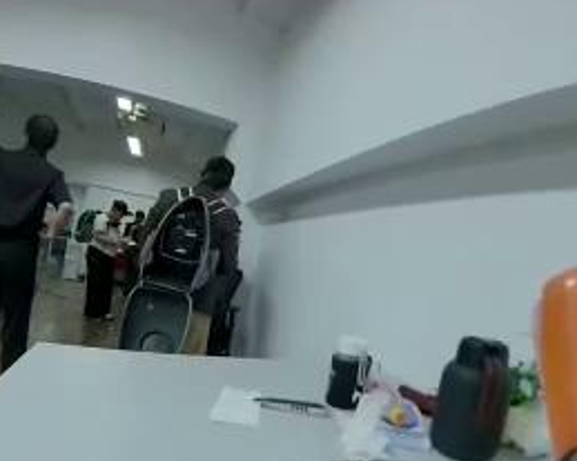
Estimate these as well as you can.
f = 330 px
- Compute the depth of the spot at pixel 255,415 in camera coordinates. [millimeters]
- 565 millimeters
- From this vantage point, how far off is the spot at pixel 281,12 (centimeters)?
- 270.3 centimeters
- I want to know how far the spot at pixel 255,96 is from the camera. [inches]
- 109.0 inches
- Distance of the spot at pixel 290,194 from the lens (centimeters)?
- 205.9 centimeters
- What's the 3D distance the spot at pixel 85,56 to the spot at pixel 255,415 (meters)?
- 2.641 meters
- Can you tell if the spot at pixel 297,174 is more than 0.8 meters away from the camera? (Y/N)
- Y
